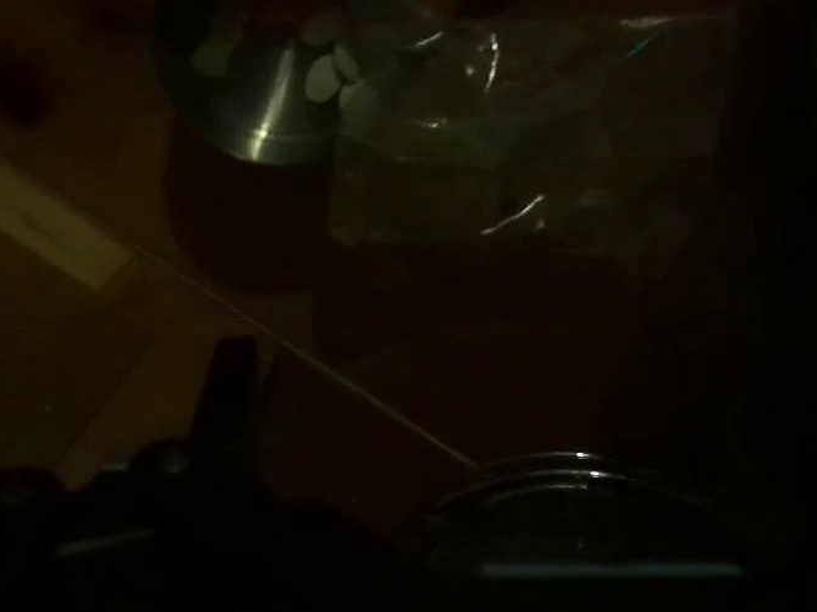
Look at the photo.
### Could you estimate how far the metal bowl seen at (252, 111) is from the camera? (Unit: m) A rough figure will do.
Around 0.33 meters.

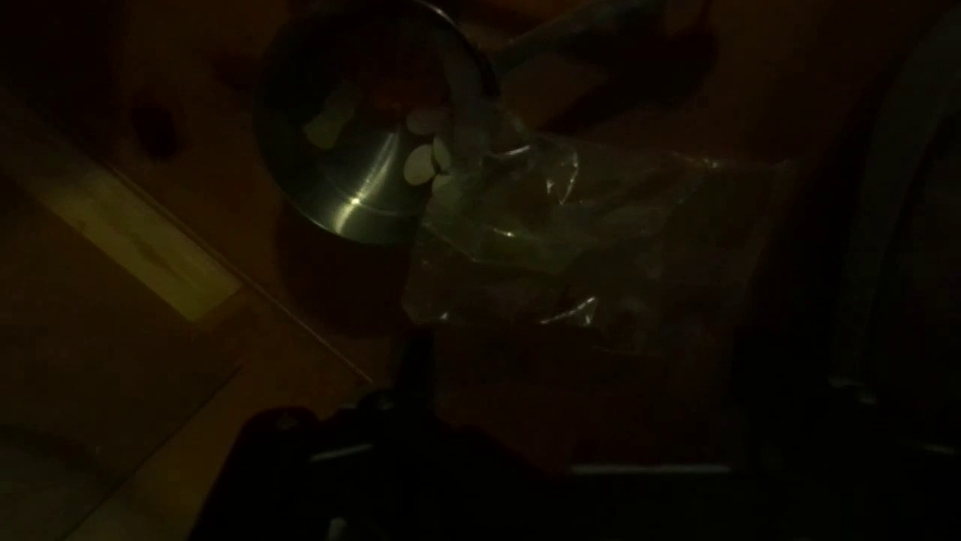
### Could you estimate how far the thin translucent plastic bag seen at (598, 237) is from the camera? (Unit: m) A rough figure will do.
Around 0.21 meters.

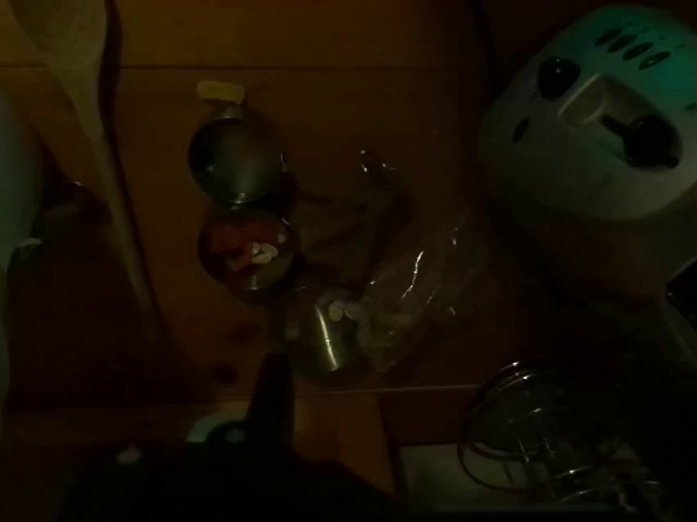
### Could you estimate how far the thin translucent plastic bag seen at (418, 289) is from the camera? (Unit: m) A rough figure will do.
Around 0.49 meters.

